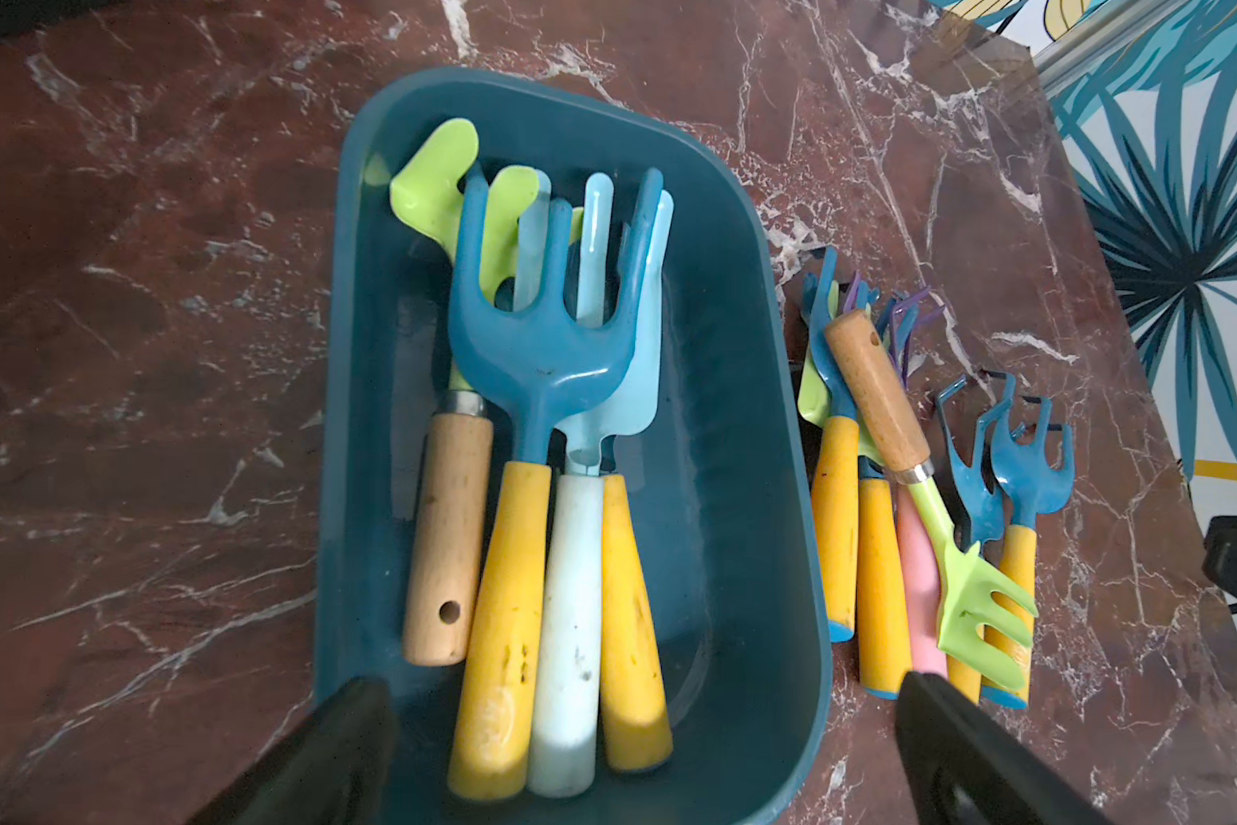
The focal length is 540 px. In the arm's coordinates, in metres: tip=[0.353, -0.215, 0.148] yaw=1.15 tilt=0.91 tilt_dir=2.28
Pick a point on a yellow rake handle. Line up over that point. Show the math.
Yellow rake handle: pixel (499, 629)
Where the gripper would land: (502, 648)
Error right in the picture ≈ -0.001 m
Error up in the picture ≈ 0.005 m
Picture right, in the arm's axes = (cos(yaw), sin(yaw)) = (cos(1.15), sin(1.15)) = (0.408, 0.913)
Picture up, in the arm's axes = (-sin(yaw), cos(yaw)) = (-0.913, 0.408)
Move = error right × picture right + error up × picture up = -0.001 × (0.408, 0.913) + 0.005 × (-0.913, 0.408) = (-0.005, 0.001) m
New position = tip + move = (0.353, -0.215) + (-0.005, 0.001) = (0.348, -0.214) m
Distance to move = √((-0.005)² + 0.001²) = 0.005 m
Lined up before the move (within 0.02 m)? 0.005 < 0.02, so yes
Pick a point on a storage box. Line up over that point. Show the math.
Storage box: pixel (715, 538)
Where the gripper would land: (502, 648)
Error right in the picture ≈ 0.102 m
Error up in the picture ≈ 0.038 m
Picture right, in the arm's axes = (cos(yaw), sin(yaw)) = (cos(1.15), sin(1.15)) = (0.408, 0.913)
Picture up, in the arm's axes = (-sin(yaw), cos(yaw)) = (-0.913, 0.408)
Move = error right × picture right + error up × picture up = 0.102 × (0.408, 0.913) + 0.038 × (-0.913, 0.408) = (0.007, 0.109) m
New position = tip + move = (0.353, -0.215) + (0.007, 0.109) = (0.360, -0.106) m
Distance to move = √(0.007² + 0.109²) = 0.109 m
Lined up before the move (within 0.02 m)? 0.109 ≥ 0.02, so no
